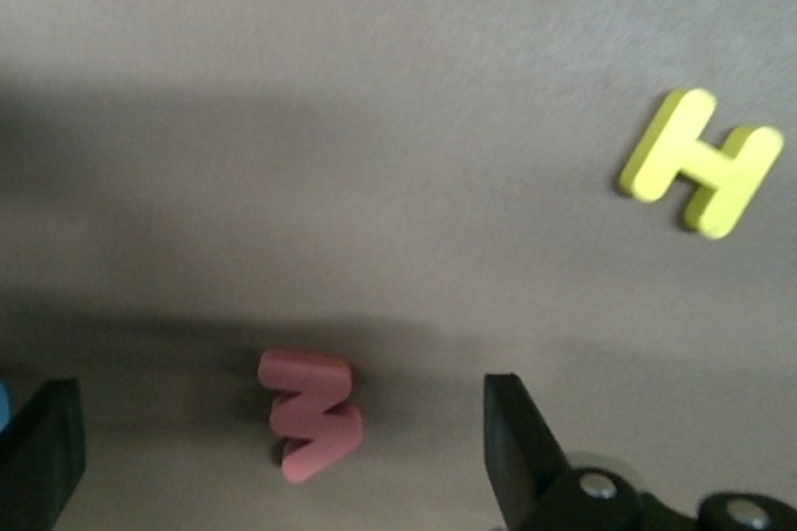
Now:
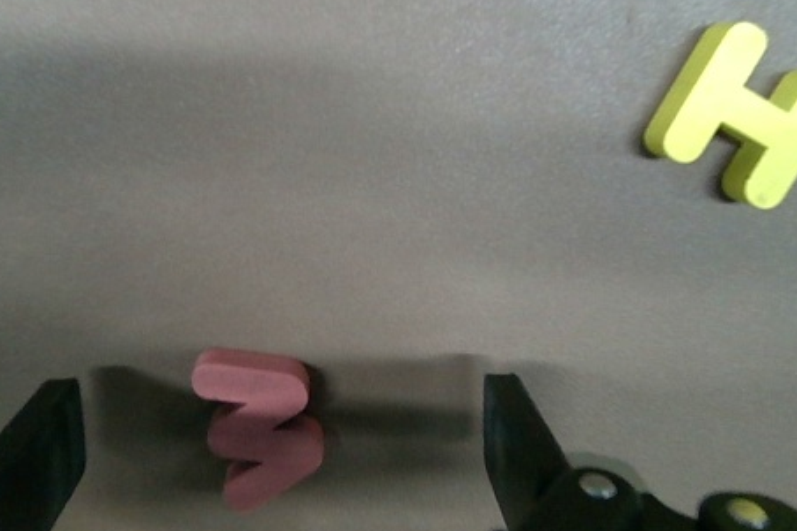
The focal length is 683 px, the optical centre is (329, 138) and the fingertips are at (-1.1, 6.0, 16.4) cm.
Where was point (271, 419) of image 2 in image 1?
[321, 405]
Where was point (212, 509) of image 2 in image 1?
[275, 476]
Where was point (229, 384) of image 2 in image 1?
[287, 376]
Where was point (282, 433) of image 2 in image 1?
[329, 417]
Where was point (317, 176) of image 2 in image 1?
[354, 209]
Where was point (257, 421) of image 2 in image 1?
[310, 406]
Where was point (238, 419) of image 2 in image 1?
[294, 405]
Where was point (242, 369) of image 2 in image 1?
[298, 364]
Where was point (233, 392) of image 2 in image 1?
[290, 384]
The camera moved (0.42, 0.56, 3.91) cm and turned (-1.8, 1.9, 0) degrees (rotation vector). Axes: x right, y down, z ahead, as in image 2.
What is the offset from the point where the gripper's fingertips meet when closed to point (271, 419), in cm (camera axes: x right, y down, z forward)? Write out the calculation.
Match in image 1: (321, 405)
Lens distortion: small
Corrected for the turn = (321, 405) rotated by (1.8, -1.9, 0) degrees = (299, 381)
Parallax in y = 381 - 419 = -38 px
Pixels from centre = 381 - 138 = 243 px
Depth = (focal length · move down - pixels from centre · move ahead) / parallax = (683 · 0.56 - 243 · 3.91) / (-38) = (382.48 - 950.13) / (-38) = -567.65 / (-38) = 14.9 cm
Right of the camera = (x - centre x) · depth / focal length = (271 - 329) · 14.9 / 683 = -1.3 cm
Down from the camera = (y - centre y) · depth / focal length = (419 - 138) · 14.9 / 683 = 6.1 cm
Offset = (right, down, depth) - fingertips = (-1.3, 6.1, 14.9) - (-1.1, 6.0, 16.4) = (-0.2, 0.1, -1.5) cm
Would closing now pinch that exact spot? yes
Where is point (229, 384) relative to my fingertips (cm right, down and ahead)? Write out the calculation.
Match in image 1: (287, 376)
Lens distortion: small
Corrected for the turn = (287, 376) rotated by (1.8, -1.9, 0) degrees = (265, 353)
Parallax in x = 265 - 229 = 36 px
Pixels from centre = 265 - 329 = -64 px
Depth = (focal length · move right - pixels from centre · move ahead) / parallax = (683 · 0.42 - (-64) · 3.91) / 36 = (286.86 - (-250.24)) / 36 = 537.1 / 36 = 14.9 cm
Right of the camera = (x - centre x) · depth / focal length = (229 - 329) · 14.9 / 683 = -2.2 cm
Down from the camera = (y - centre y) · depth / focal length = (384 - 138) · 14.9 / 683 = 5.4 cm
Offset = (right, down, depth) - fingertips = (-2.2, 5.4, 14.9) - (-1.1, 6.0, 16.4) = (-1.1, -0.6, -1.5) cm
Would closing now pinch that exact spot? yes
